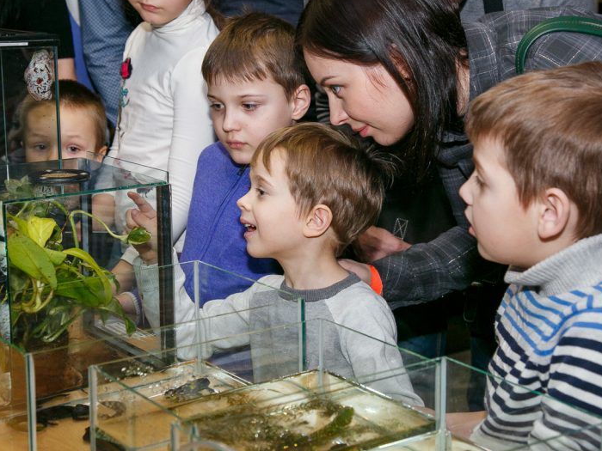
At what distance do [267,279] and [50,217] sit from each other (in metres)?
0.50

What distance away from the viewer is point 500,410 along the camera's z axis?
3.50 ft

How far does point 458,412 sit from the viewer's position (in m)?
1.10

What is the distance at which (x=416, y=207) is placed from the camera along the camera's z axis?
2.28 metres

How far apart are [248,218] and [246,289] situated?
7.8 inches

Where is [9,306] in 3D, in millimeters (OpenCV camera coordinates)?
(-427, 119, 1406)

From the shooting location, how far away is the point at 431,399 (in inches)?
43.2

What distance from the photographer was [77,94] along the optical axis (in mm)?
2506

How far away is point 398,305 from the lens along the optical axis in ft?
6.63

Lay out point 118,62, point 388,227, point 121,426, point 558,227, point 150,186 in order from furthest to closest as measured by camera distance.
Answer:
point 118,62, point 388,227, point 150,186, point 558,227, point 121,426

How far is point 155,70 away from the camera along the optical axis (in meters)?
2.45

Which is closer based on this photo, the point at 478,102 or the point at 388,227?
the point at 478,102

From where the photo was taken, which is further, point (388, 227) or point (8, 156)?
point (388, 227)

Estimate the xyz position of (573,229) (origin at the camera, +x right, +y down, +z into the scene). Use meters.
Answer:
(0.36, 0.01, 1.28)

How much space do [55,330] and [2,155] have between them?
620mm

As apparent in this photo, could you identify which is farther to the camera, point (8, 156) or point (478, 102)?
point (8, 156)

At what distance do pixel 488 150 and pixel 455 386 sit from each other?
1.16 feet

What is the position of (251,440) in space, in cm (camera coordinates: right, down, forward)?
(-5, 22, 99)

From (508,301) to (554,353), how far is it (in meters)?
0.20

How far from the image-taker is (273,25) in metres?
2.11

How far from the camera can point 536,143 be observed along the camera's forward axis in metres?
1.25

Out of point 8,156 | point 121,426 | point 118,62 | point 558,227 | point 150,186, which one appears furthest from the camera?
point 118,62

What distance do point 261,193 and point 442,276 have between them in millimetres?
450
